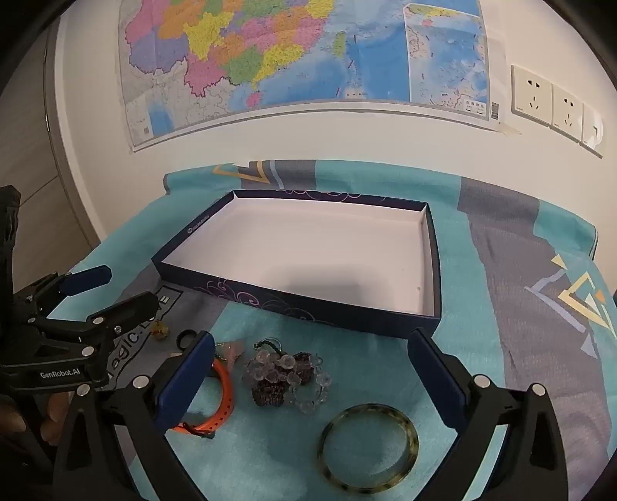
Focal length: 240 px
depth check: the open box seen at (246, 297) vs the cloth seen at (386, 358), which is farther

open box

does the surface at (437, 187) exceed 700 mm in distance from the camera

no

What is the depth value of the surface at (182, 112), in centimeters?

41.3

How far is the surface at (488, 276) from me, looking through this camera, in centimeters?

20.2

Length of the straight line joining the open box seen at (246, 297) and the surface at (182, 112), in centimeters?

51.1

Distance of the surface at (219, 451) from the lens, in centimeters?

11.3

